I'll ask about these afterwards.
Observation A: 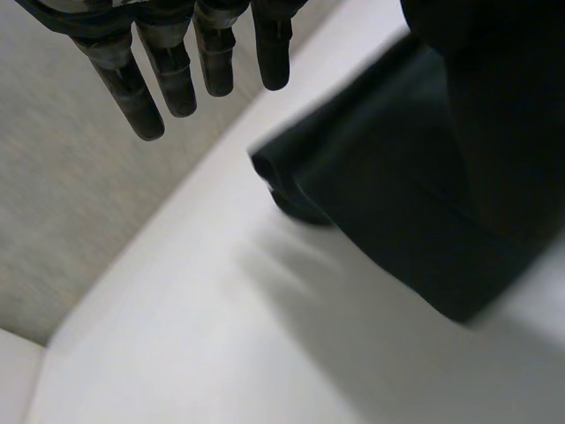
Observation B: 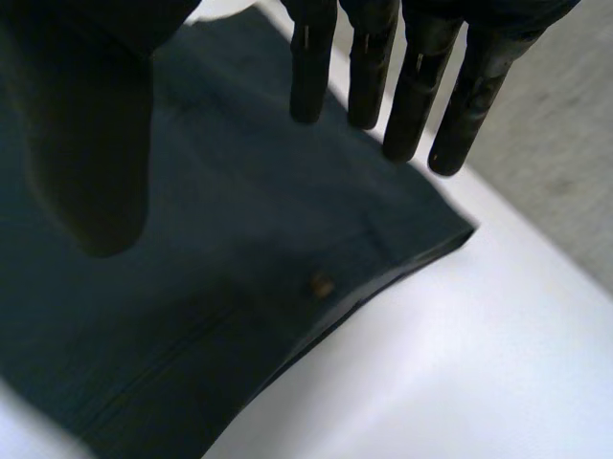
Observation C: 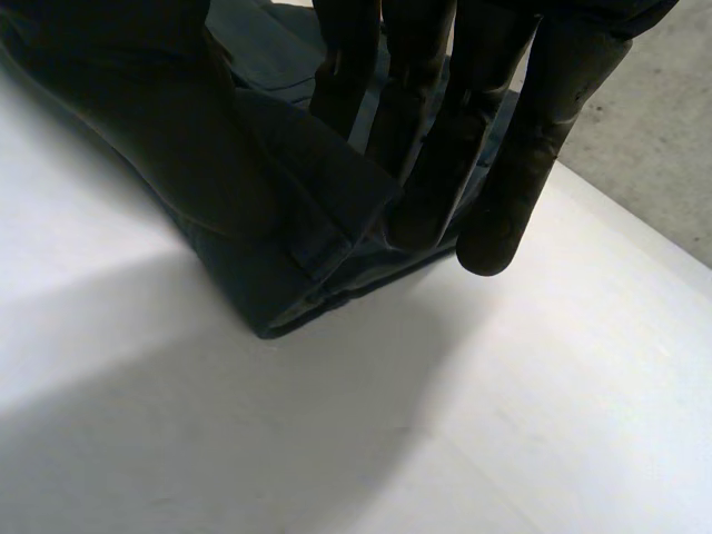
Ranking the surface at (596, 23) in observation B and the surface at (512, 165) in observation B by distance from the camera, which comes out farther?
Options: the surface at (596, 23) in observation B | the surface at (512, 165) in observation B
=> the surface at (512, 165) in observation B
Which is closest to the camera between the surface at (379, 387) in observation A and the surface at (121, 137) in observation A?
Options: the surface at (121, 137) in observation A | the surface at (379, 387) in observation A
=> the surface at (379, 387) in observation A
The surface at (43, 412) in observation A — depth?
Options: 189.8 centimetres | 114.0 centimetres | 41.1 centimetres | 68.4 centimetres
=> 41.1 centimetres
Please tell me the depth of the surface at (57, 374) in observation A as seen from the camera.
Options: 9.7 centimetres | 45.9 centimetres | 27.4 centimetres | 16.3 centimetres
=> 45.9 centimetres
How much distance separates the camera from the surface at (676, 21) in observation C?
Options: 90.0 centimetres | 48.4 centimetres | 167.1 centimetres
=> 48.4 centimetres
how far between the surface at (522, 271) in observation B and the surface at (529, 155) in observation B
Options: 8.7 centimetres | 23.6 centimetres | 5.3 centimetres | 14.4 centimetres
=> 23.6 centimetres
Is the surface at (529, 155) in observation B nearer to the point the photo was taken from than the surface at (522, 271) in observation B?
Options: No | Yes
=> No
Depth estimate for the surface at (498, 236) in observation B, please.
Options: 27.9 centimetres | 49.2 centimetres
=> 49.2 centimetres
